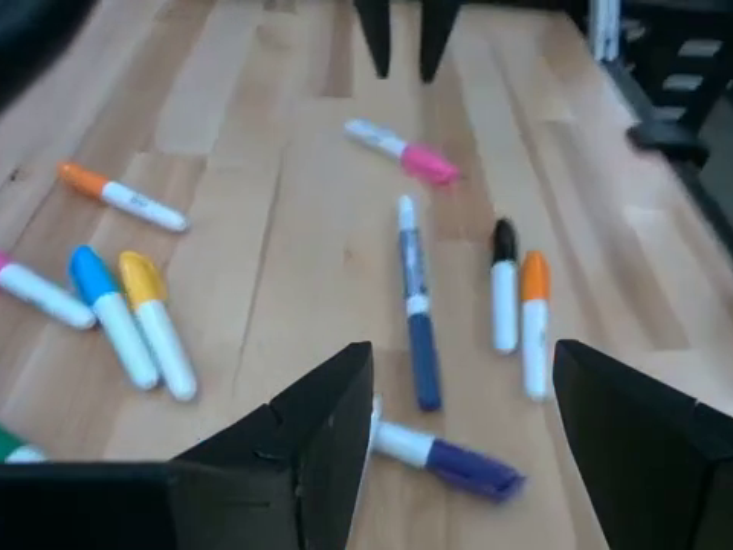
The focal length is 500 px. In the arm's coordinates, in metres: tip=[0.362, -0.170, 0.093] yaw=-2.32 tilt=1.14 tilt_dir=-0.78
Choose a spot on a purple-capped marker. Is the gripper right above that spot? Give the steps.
Purple-capped marker: pixel (443, 456)
Going straight down, the gripper lands at: (430, 526)
Gap right in the picture ≈ 0.004 m
Gap up in the picture ≈ 0.022 m
Picture right, in the arm's axes = (cos(yaw), sin(yaw)) = (cos(-2.32), sin(-2.32)) = (-0.681, -0.732)
Picture up, in the arm's axes = (-sin(yaw), cos(yaw)) = (0.732, -0.681)
Move = gap right × picture right + gap up × picture up = 0.004 × (-0.681, -0.732) + 0.022 × (0.732, -0.681) = (0.013, -0.018) m
Goal = tip + move = (0.362, -0.170) + (0.013, -0.018) = (0.375, -0.188) m
Length of the move = √(0.013² + (-0.018)²) = 0.022 m
Lined up (within 0.02 m)? 0.022 ≥ 0.02, so no
